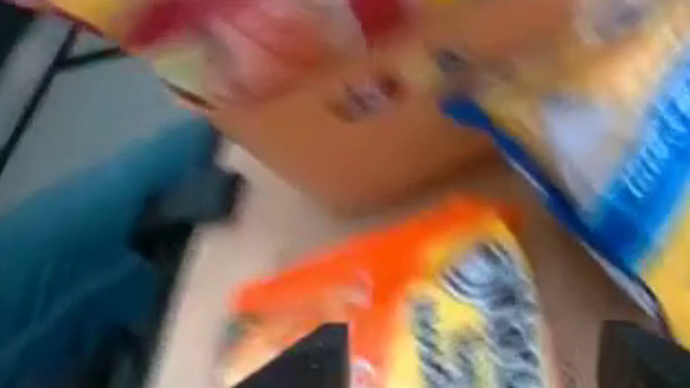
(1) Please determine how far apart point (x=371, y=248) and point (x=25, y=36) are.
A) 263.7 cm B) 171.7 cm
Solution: A
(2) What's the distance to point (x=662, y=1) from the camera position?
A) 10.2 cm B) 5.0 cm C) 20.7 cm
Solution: C
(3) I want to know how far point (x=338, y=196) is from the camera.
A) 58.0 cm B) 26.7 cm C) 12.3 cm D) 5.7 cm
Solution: B
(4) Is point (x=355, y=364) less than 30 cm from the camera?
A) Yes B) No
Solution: A
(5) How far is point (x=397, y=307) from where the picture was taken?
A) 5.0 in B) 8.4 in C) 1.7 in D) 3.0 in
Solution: B
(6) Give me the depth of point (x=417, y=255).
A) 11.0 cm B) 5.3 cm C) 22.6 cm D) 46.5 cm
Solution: C
